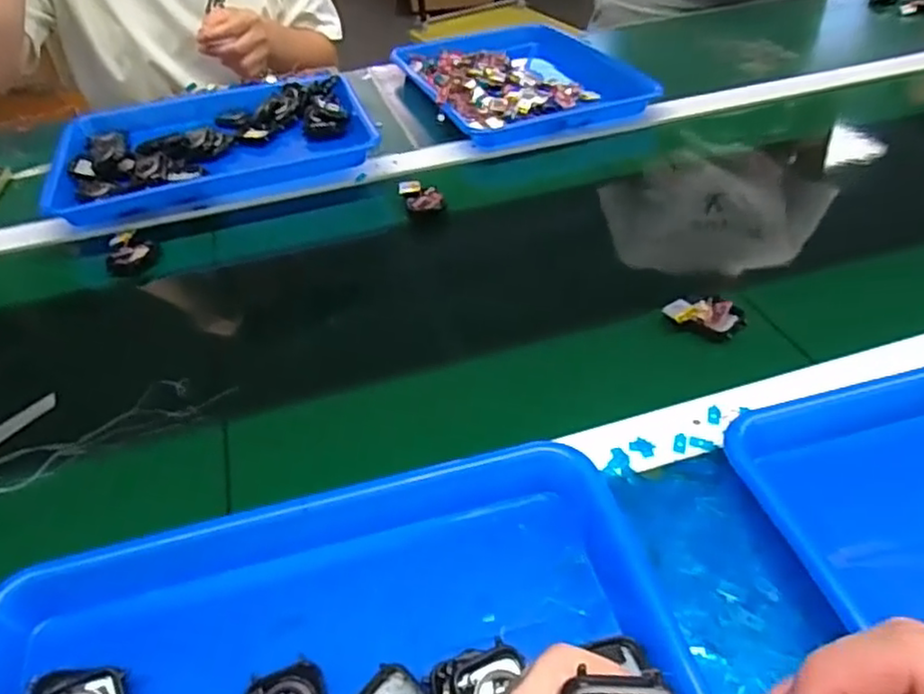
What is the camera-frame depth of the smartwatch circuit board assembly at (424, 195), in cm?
67.0
